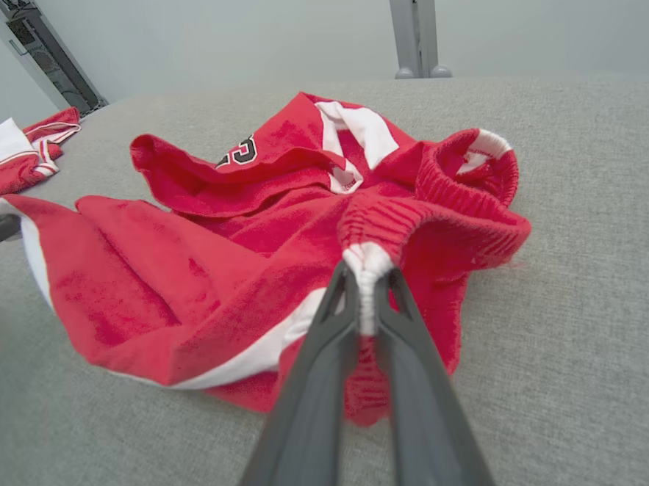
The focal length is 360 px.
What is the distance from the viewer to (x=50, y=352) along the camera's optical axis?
236 mm

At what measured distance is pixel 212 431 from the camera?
6.68 inches

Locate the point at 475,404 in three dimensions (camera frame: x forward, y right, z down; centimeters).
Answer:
(14.1, 6.0, 6.5)

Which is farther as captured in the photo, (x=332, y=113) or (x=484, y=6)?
(x=484, y=6)

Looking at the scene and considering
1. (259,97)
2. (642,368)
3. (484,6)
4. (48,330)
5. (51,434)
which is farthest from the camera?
(484,6)

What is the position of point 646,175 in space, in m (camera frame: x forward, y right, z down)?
(0.189, 0.182, -0.038)

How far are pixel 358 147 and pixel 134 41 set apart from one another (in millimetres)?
945

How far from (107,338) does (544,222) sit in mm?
219

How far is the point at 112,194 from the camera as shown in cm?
33.9

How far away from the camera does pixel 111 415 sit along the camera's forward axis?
0.634 feet

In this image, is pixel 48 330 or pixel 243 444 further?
pixel 48 330

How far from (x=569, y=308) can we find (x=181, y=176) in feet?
0.75

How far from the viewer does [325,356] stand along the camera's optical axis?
0.233ft

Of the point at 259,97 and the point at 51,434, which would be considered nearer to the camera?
the point at 51,434

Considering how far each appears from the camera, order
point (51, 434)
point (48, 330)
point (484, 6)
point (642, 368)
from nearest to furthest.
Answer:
point (642, 368), point (51, 434), point (48, 330), point (484, 6)

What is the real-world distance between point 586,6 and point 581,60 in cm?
7.9

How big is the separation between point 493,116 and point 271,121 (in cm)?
16.8

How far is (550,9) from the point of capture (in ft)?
1.66

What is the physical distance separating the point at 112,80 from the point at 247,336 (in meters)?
1.22

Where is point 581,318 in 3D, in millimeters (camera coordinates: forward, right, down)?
(148, 111, 33)

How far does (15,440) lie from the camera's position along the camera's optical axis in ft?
0.68

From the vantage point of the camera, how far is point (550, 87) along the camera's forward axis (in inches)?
11.33

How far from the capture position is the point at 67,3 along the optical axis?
92.5 cm
